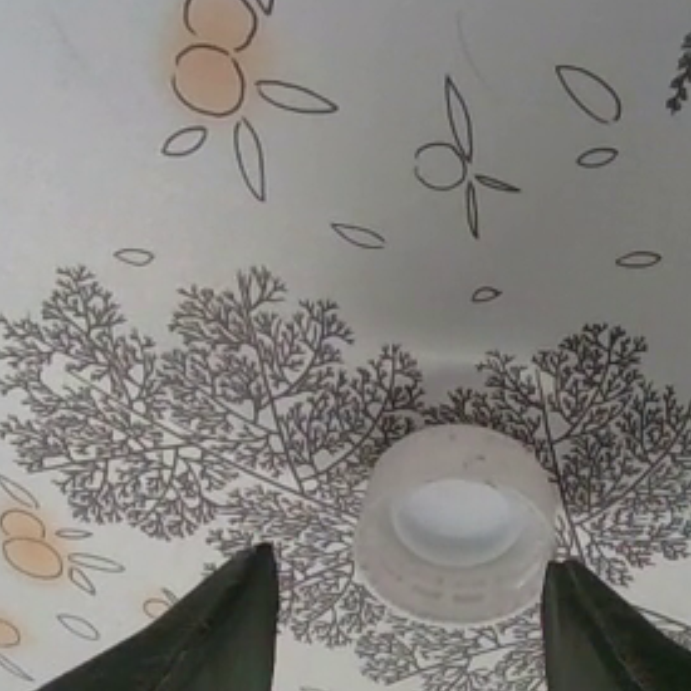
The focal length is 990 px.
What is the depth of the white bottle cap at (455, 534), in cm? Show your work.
True size: about 3.3 cm
Opposite edges: (433, 622), (483, 430)
Size in pixels = sqrt((483 - 433)^2 + (622 - 430)^2) = 198 px
Distance = focal length * true size / size in pixels = 990 * 3.3 / 198 = 16.5 cm
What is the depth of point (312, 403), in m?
0.153
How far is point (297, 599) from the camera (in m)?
0.178
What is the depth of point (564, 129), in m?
0.125
